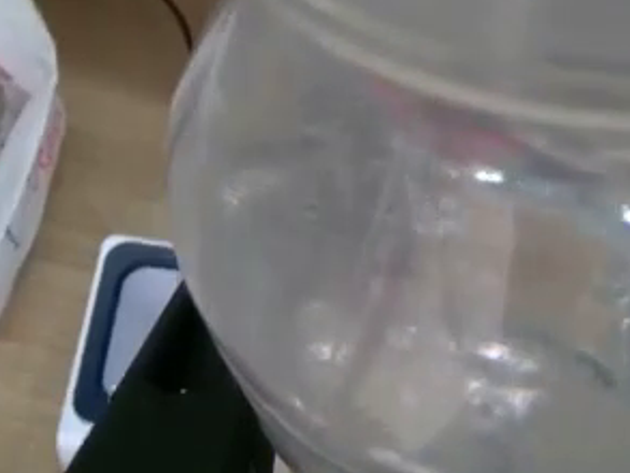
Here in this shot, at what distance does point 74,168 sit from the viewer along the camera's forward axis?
469mm

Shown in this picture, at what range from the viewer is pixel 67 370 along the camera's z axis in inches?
16.27

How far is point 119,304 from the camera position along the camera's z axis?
369mm

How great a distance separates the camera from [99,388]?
0.354 m

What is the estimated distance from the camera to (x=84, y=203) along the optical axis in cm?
46.0

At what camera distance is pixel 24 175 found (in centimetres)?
36.9

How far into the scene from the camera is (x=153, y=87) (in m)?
0.508

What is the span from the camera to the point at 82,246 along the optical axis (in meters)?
0.447

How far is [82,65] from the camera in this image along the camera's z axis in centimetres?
50.4
